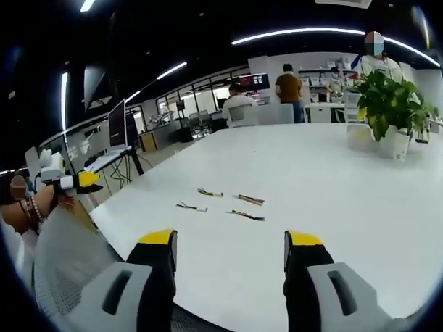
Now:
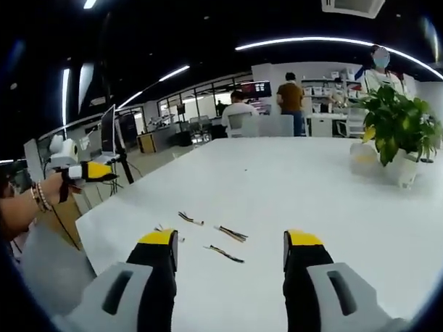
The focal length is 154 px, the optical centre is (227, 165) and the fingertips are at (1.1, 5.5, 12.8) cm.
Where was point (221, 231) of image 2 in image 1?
[239, 199]
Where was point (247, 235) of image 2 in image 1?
[263, 199]
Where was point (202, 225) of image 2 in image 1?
[222, 196]
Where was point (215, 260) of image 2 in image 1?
[238, 221]
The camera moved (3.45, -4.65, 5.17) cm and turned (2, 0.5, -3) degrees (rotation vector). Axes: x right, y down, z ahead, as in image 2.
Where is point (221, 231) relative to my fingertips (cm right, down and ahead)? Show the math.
Match in image 1: (239, 199)
Lens distortion: too large to triangulate
Estimated depth ≈ 31.0 cm
Right of the camera ≈ -1.3 cm
Down from the camera ≈ 14.3 cm
From the fingertips = (right, down, depth) − fingertips = (-1.3, 14.3, 31.0) − (1.1, 5.5, 12.8) = (-2.4, 8.8, 18.2) cm
Would the fingertips close on that exact spot? no
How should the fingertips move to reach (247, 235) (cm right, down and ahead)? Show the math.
Match in image 1: (263, 199)
Lens distortion: too large to triangulate
Estimated depth ≈ 28.9 cm
Right of the camera ≈ 4.2 cm
Down from the camera ≈ 14.2 cm
From the fingertips = (right, down, depth) − fingertips = (4.2, 14.2, 28.9) − (1.1, 5.5, 12.8) = (3.1, 8.7, 16.1) cm
Would the fingertips close on that exact spot? no
